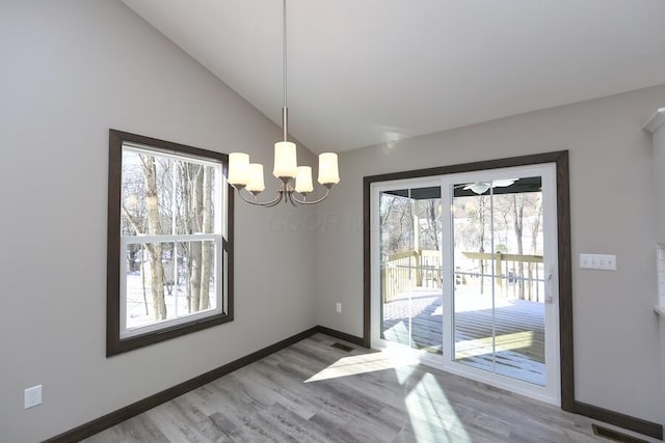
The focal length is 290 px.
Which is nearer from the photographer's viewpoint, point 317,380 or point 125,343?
point 125,343

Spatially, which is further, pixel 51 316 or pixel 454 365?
pixel 454 365

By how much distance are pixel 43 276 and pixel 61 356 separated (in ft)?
1.83

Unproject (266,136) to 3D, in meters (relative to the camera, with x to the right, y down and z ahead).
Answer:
(-0.76, -0.98, 3.33)

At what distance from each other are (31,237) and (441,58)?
3.04 meters

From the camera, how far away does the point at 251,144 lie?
10.4 feet

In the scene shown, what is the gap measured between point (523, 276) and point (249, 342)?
2.79 metres

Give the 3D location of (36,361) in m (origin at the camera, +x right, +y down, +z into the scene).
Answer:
(-1.89, 0.90, 1.85)

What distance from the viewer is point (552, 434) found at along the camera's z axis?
203 cm

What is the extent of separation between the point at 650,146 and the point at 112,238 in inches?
156

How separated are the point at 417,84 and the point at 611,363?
261 centimetres

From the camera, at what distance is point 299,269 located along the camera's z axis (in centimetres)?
377

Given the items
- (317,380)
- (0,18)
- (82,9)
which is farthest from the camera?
(317,380)

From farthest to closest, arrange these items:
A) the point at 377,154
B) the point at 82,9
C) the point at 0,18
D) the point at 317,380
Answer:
the point at 377,154 → the point at 317,380 → the point at 82,9 → the point at 0,18

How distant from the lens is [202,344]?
8.91ft

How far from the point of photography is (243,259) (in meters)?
3.09

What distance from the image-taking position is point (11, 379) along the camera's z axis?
1.76 m

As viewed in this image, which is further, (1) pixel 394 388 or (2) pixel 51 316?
(1) pixel 394 388

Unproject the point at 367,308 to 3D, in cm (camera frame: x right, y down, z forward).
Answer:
(42, 106, 350)

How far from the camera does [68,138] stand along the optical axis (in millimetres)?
1979

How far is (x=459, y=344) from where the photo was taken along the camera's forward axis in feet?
9.58

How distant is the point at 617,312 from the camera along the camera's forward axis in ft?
6.98

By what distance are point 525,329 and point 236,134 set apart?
132 inches
